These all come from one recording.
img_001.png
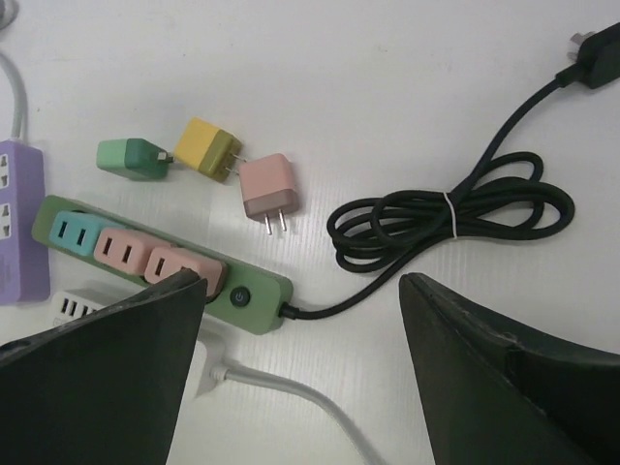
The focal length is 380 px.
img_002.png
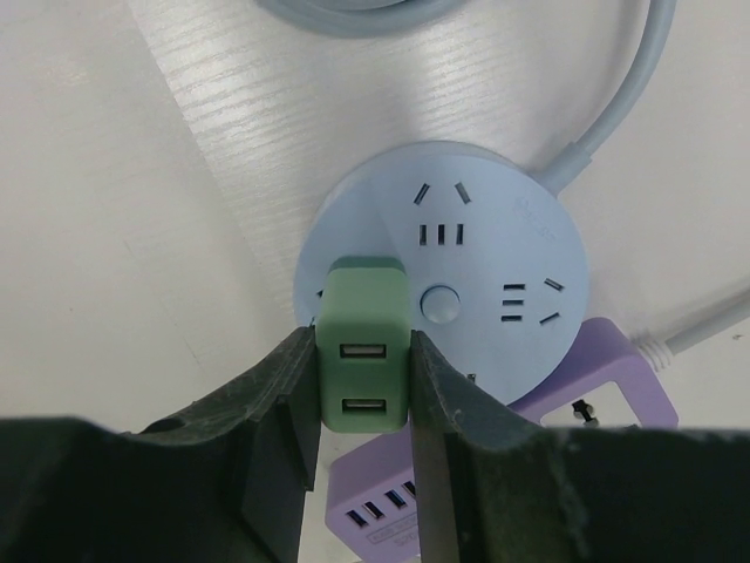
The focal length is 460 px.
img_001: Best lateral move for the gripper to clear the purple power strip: right.
